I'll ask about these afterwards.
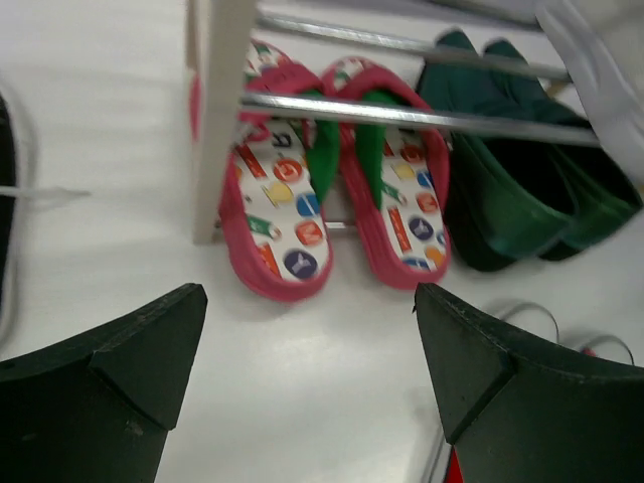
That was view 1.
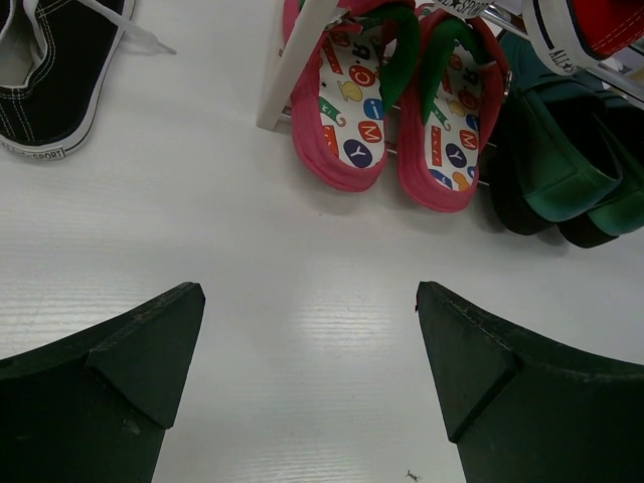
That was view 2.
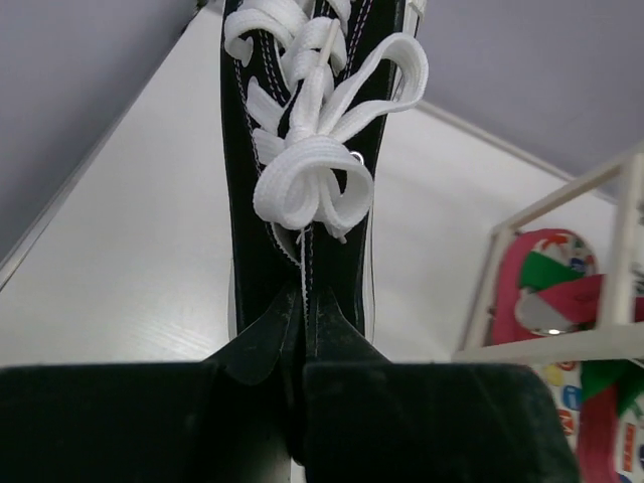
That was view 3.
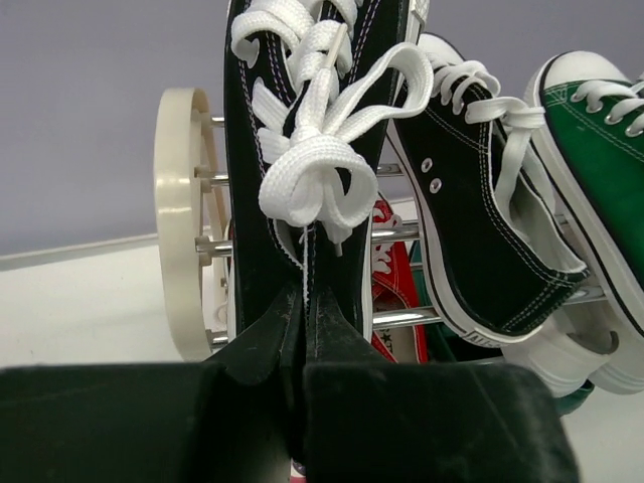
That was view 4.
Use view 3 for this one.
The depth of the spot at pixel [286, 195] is 111 mm.
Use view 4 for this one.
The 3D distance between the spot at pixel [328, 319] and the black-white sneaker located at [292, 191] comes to 37 mm.
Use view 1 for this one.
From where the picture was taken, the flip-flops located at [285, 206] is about 321 mm away.
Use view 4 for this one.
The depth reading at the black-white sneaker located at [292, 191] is 111 mm.
